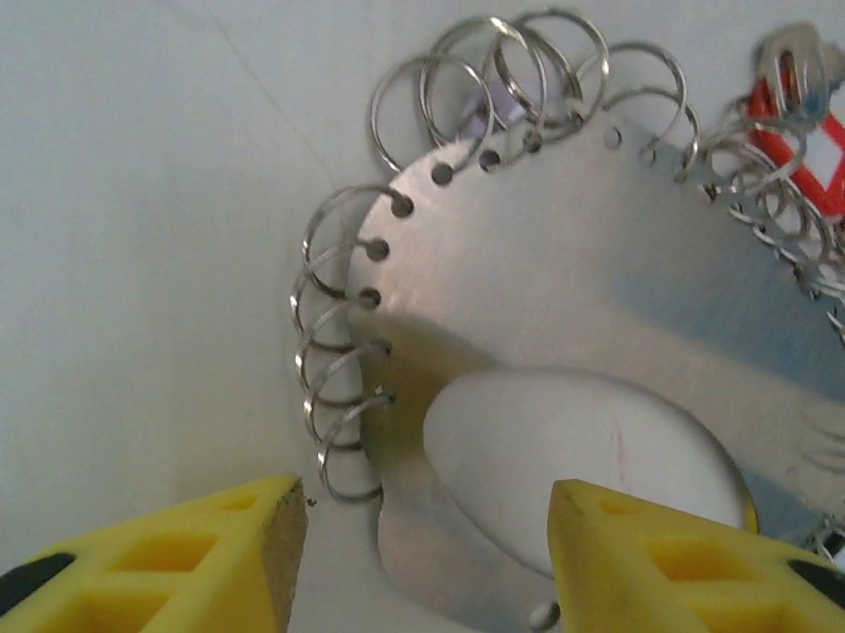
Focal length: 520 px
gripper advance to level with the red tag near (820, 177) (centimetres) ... 7.6
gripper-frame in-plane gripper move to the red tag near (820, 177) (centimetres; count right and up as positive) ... [+10.8, +4.3]
